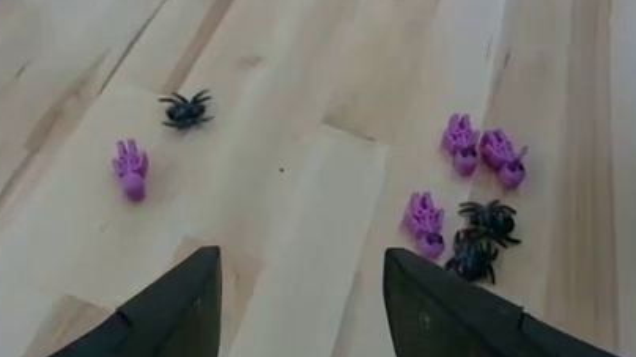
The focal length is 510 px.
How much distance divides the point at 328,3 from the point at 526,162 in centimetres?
16.5

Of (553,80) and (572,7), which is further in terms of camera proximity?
(572,7)

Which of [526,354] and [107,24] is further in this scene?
[107,24]

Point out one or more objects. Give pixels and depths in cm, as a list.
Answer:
- lone black spider (186, 109): 29.1 cm

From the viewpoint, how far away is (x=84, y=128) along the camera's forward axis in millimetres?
280

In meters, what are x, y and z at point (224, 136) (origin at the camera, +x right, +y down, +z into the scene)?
(-0.054, -0.024, 0.288)

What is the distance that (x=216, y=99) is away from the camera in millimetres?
301

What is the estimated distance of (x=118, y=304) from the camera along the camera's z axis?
23.2cm

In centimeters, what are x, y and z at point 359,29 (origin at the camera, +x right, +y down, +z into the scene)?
(2.7, -9.9, 34.3)

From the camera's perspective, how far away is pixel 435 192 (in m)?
0.28

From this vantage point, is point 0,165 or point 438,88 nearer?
point 0,165

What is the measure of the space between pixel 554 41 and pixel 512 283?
17.9cm

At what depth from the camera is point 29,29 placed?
316 mm

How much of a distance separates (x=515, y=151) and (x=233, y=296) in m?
0.18

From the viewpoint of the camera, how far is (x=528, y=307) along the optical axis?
25.5 cm

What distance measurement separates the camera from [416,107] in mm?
312

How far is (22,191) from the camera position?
0.839ft

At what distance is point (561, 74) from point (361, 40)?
0.414 feet
